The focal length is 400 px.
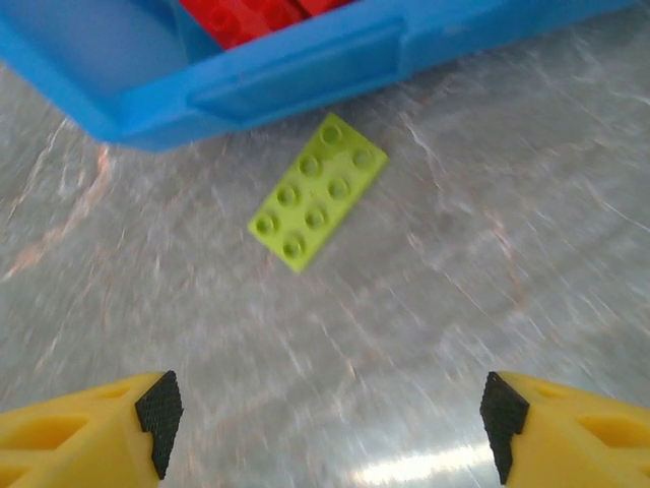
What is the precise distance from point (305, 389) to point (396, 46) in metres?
0.15

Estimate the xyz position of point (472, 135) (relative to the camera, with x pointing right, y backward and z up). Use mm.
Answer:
(59, -164, 43)

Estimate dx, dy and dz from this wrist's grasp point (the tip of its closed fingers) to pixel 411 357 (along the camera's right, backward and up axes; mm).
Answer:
(36, -81, -16)

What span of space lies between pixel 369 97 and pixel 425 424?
146 millimetres

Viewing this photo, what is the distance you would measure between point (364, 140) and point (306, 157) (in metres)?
0.03

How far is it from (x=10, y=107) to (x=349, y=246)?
0.21 metres

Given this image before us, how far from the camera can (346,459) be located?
7.27 inches

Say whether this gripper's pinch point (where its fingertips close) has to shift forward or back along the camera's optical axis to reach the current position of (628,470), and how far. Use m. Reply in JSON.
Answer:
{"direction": "back", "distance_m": 0.039}

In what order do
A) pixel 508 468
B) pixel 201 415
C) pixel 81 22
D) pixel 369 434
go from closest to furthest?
pixel 508 468 → pixel 81 22 → pixel 369 434 → pixel 201 415

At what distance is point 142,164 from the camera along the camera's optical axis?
0.20m

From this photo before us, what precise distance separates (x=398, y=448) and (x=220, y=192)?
0.476ft

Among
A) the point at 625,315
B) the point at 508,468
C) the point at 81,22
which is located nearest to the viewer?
the point at 508,468

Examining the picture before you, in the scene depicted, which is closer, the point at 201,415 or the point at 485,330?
the point at 485,330

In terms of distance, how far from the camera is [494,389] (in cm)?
8.8

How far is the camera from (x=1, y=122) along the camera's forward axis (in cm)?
22.3

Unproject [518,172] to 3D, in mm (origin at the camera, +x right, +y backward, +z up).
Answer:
(77, -160, 28)

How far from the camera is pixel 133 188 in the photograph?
0.20m

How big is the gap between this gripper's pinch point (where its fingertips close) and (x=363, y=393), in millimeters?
95

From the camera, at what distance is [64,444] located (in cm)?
6.0

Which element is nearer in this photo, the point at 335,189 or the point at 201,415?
the point at 335,189

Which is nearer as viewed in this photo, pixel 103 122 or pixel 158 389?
pixel 158 389

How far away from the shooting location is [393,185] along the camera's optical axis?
172 millimetres

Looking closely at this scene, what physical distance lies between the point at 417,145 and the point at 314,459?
0.15 metres

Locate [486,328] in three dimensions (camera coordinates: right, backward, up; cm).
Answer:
(6.6, -16.6, -3.7)

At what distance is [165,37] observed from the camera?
6.87 inches

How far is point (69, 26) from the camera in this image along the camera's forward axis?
0.13 metres

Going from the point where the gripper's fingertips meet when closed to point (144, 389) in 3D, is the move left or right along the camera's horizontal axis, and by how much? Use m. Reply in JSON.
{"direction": "left", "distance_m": 0.037}
